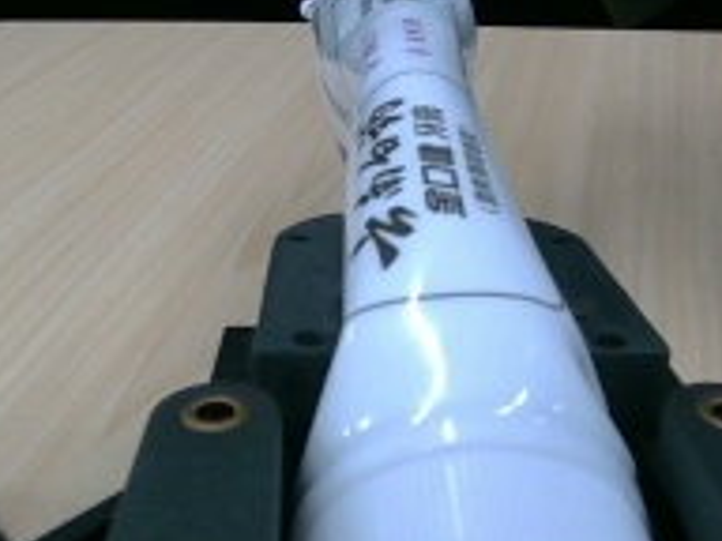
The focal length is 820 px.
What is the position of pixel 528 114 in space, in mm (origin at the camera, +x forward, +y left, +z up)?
(391, -80, 75)

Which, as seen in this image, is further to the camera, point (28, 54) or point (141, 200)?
point (28, 54)

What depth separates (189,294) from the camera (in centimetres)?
29.5

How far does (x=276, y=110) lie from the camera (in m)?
0.418

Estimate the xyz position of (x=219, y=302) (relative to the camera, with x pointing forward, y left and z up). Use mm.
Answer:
(289, 50, -11)

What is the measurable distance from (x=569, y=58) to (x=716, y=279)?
0.674 feet

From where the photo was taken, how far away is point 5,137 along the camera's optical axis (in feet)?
1.390

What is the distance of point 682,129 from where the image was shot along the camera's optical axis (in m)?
0.366

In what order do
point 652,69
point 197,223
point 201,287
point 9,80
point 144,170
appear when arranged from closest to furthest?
point 201,287, point 197,223, point 144,170, point 652,69, point 9,80

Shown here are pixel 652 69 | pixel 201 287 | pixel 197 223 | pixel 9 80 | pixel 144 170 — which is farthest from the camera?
pixel 9 80

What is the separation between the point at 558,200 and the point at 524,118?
7.4 cm

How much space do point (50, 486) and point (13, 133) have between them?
0.258m

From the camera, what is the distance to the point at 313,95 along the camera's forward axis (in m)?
0.429

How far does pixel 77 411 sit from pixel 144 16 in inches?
45.94

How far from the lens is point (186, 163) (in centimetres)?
38.0

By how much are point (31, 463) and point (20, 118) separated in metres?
0.268

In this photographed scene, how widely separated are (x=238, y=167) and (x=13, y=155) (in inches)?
4.82

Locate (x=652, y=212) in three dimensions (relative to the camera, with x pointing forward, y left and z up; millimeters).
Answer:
(314, -112, 23)

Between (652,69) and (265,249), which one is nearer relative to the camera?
(265,249)

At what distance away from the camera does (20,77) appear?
1.626ft

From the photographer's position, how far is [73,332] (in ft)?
0.926

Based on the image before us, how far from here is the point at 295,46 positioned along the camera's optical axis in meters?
0.490
